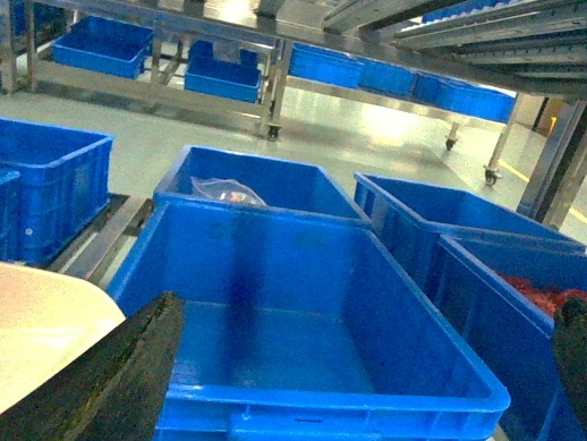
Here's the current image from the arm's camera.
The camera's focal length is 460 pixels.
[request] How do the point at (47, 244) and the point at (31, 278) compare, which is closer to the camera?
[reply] the point at (31, 278)
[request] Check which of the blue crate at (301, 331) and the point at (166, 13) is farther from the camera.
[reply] the point at (166, 13)
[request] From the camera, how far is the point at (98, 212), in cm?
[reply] 107.7 cm
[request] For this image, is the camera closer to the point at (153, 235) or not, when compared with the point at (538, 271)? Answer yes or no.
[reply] yes
